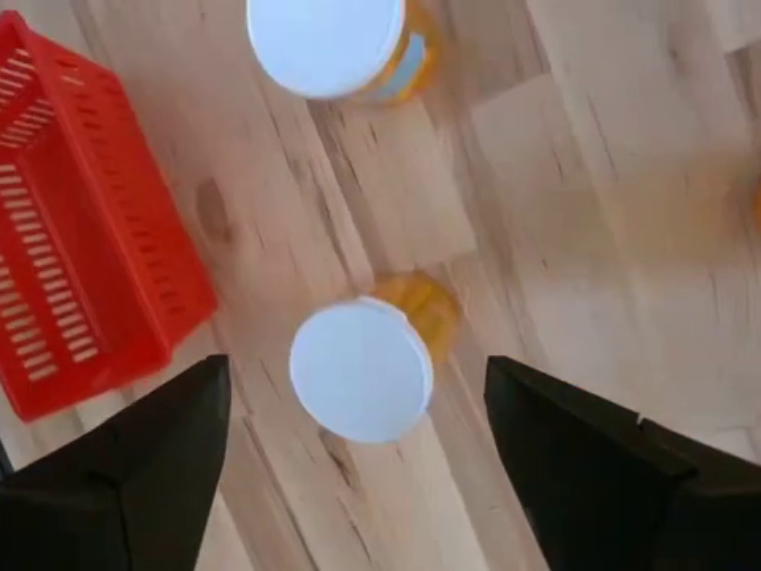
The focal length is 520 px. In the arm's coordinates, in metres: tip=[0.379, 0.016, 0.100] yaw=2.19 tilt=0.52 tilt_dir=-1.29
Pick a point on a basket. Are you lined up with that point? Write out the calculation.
Basket: pixel (42, 192)
Where the gripper would land: (472, 288)
Error right in the image ≈ -0.233 m
Error up in the image ≈ 0.036 m
Image right, in the arm's axes = (cos(yaw), sin(yaw)) = (cos(2.19), sin(2.19)) = (-0.580, 0.814)
Image up, in the arm's axes = (-sin(yaw), cos(yaw)) = (-0.814, -0.580)
Move = error right * image right + error up * image up = -0.233 * (-0.580, 0.814) + 0.036 * (-0.814, -0.580) = (0.106, -0.211) m
Target = tip + move = (0.379, 0.016) + (0.106, -0.211) = (0.485, -0.195) m
Distance to move = sqrt(0.106^2 + (-0.211)^2) = 0.236 m
Lined up (within 0.02 m)? 0.236 >= 0.02, so no
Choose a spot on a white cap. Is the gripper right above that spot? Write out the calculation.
White cap: pixel (362, 371)
Where the gripper would land: (472, 288)
Error right in the image ≈ -0.018 m
Error up in the image ≈ -0.015 m
Image right, in the arm's axes = (cos(yaw), sin(yaw)) = (cos(2.19), sin(2.19)) = (-0.580, 0.814)
Image up, in the arm's axes = (-sin(yaw), cos(yaw)) = (-0.814, -0.580)
Move = error right * image right + error up * image up = -0.018 * (-0.580, 0.814) + (-0.015) * (-0.814, -0.580) = (0.023, -0.006) m
Target = tip + move = (0.379, 0.016) + (0.023, -0.006) = (0.402, 0.010) m
Distance to move = sqrt(0.023^2 + (-0.006)^2) = 0.024 m
Lined up (within 0.02 m)? 0.024 >= 0.02, so no
